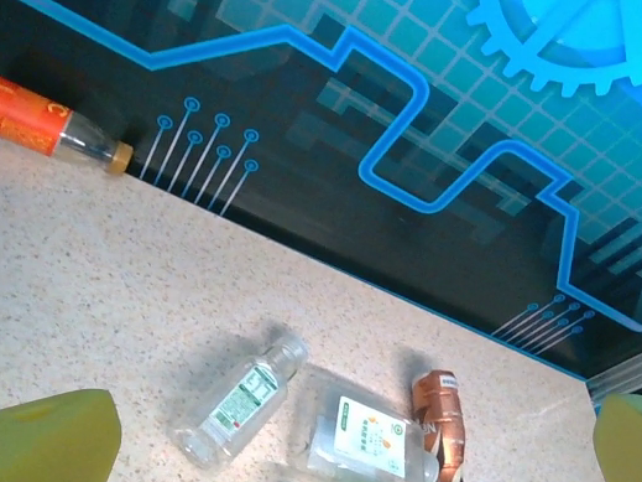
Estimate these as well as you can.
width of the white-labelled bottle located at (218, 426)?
Something like 5.6 centimeters.
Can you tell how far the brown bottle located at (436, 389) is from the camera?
58.6 centimeters or so.
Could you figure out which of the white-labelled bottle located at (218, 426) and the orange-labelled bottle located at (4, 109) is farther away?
The orange-labelled bottle is further away.
